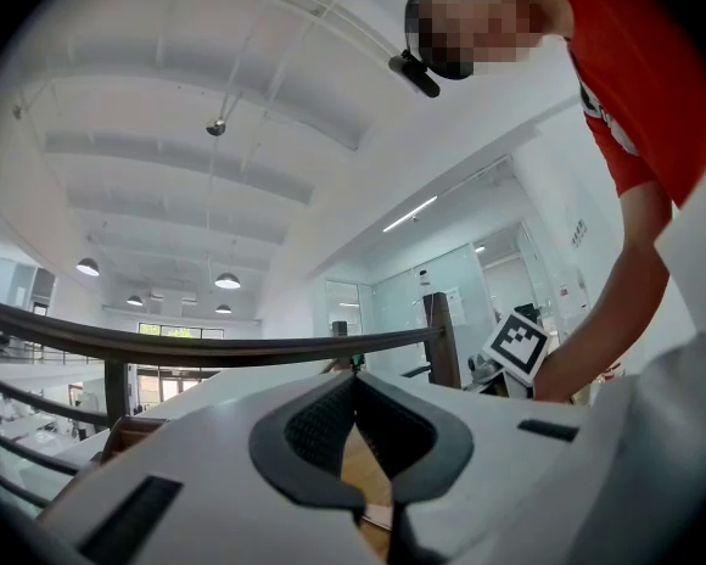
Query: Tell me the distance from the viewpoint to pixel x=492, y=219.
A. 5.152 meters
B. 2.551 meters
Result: B.
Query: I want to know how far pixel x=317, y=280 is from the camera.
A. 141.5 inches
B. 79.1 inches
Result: A.
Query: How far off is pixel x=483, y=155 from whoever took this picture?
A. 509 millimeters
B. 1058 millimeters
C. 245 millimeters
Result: B.
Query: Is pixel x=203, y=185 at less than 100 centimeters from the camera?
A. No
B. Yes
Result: A.
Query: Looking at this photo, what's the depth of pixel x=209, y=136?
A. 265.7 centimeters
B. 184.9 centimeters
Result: B.
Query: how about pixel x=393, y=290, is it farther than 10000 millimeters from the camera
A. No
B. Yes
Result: A.
